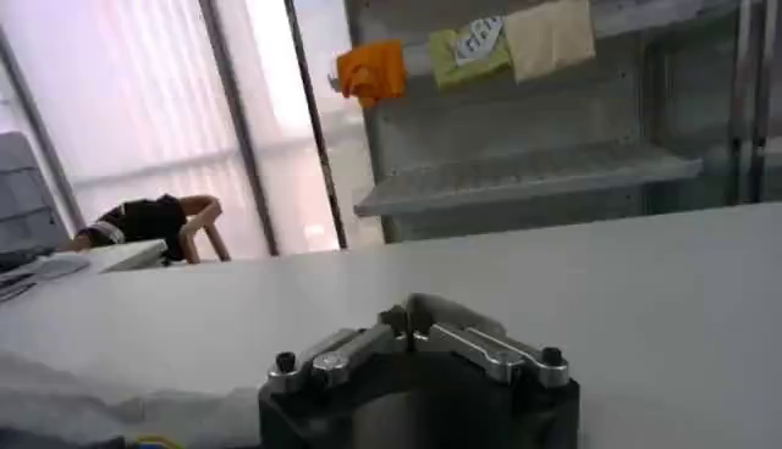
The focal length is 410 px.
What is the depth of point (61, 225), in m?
2.106
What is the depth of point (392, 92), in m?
1.069
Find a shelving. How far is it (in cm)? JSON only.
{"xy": [539, 173], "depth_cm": 114.5}
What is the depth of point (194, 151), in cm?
201.7
